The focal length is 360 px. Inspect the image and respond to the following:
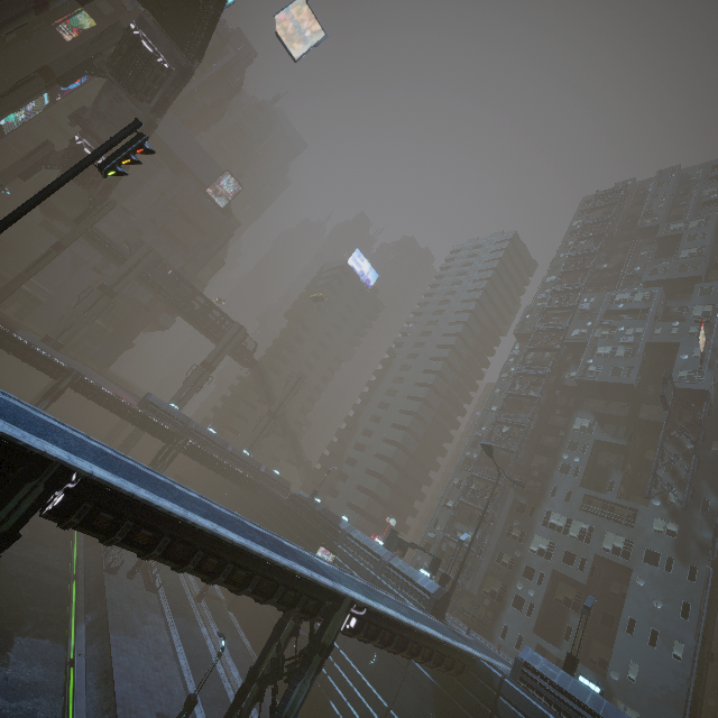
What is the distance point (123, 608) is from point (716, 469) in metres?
52.4

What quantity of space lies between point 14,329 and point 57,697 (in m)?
33.9

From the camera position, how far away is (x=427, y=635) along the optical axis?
66.7ft

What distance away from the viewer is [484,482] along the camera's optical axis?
44500 mm

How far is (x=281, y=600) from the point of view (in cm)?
1492

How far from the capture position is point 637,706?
2716cm

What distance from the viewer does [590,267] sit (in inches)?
2144

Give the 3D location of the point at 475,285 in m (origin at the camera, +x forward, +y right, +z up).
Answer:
(74.75, 24.18, 15.30)

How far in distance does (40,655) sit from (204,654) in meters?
11.9

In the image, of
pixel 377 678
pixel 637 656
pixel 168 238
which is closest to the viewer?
pixel 377 678

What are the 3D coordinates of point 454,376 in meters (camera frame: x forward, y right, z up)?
(67.69, 18.09, -3.28)

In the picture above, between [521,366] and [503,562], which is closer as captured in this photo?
[503,562]

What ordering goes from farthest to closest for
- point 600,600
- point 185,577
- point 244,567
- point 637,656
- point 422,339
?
point 422,339, point 185,577, point 600,600, point 637,656, point 244,567

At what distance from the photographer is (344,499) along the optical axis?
59.1 metres

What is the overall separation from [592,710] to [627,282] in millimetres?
51840

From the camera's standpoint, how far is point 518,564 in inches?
1491

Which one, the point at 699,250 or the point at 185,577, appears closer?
the point at 185,577

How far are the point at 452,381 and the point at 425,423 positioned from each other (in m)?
9.64

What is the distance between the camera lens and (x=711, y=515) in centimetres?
3123

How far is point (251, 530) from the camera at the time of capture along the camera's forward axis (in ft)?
52.4

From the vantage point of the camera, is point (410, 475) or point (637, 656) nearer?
point (637, 656)

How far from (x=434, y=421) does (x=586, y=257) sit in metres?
36.0

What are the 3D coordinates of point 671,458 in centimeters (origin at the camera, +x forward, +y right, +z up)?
(3356, 2921, -928)
